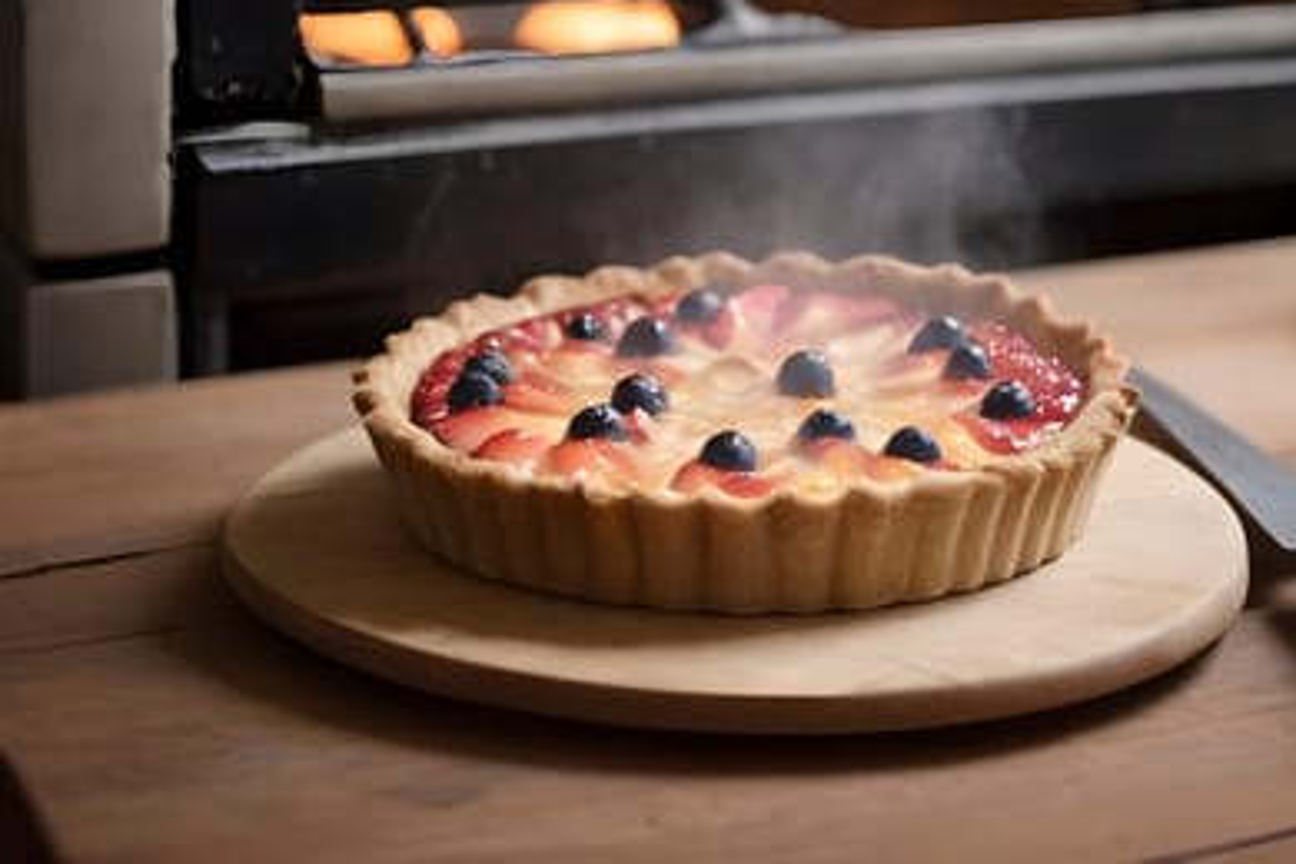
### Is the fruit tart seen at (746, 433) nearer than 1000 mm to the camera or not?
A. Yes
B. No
B

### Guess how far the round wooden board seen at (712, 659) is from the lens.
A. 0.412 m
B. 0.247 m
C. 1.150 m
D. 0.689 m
C

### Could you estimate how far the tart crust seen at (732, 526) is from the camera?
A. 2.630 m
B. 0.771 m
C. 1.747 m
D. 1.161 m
D

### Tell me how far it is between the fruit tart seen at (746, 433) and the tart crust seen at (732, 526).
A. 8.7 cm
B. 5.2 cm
A

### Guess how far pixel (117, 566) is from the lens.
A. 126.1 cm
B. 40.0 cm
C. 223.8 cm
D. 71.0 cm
A

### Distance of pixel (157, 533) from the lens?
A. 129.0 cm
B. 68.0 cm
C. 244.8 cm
A

